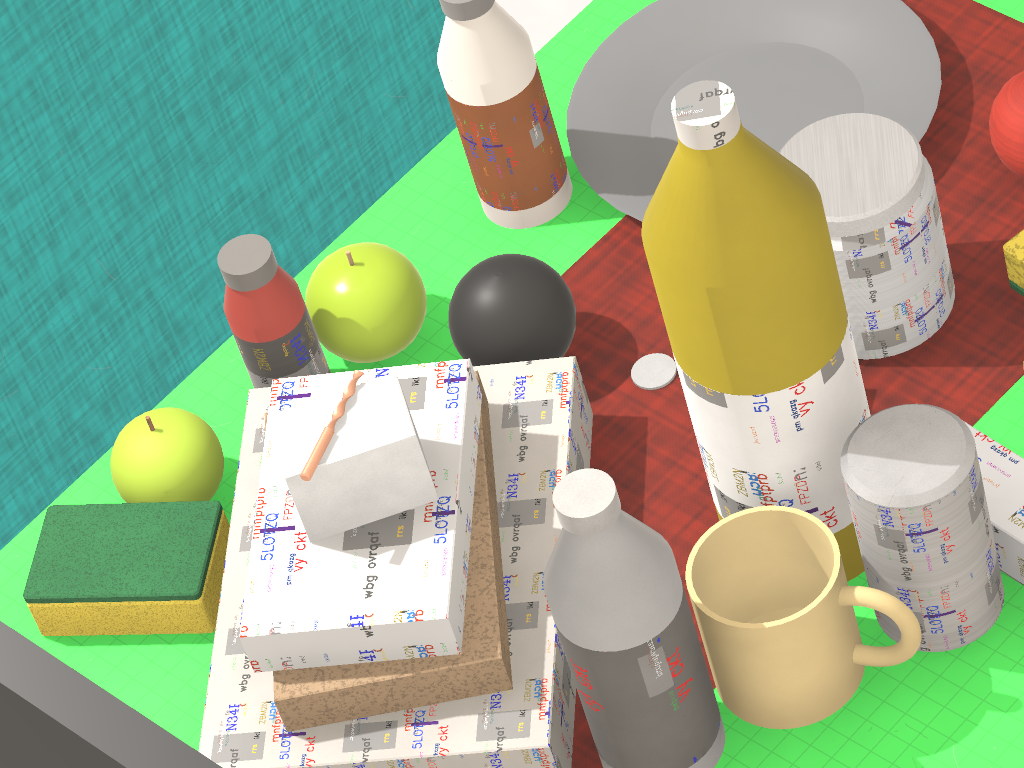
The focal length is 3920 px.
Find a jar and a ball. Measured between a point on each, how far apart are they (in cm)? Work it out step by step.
Jar: at (880, 228), depth ~ 203.6 cm
Ball: at (511, 311), depth ~ 210.2 cm
Gap in the image plane ~ 19.6 cm
Depth gap = 210.2 - 203.6 = 6.6 cm
Distance = sqrt(gap in the image plane**2 + depth gap**2) = sqrt(19.6**2 + 6.6**2) = 20.7 cm
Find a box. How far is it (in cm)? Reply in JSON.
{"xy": [375, 564], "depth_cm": 194.4}
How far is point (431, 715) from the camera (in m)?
1.95
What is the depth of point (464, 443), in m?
1.99
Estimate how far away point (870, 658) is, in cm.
194.5
